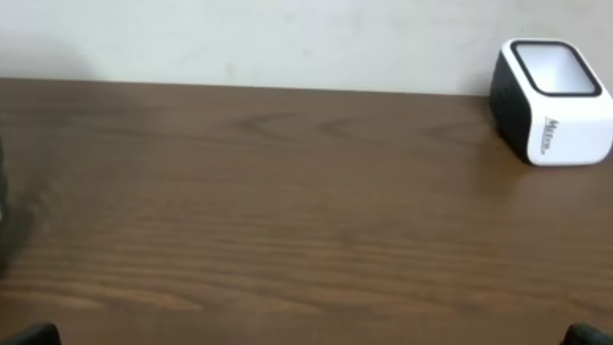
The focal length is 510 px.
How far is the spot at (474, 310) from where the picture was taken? 33 cm
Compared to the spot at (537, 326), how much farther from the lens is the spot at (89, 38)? 27 cm
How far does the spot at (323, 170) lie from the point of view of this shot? 46 cm
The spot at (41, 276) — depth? 34 cm
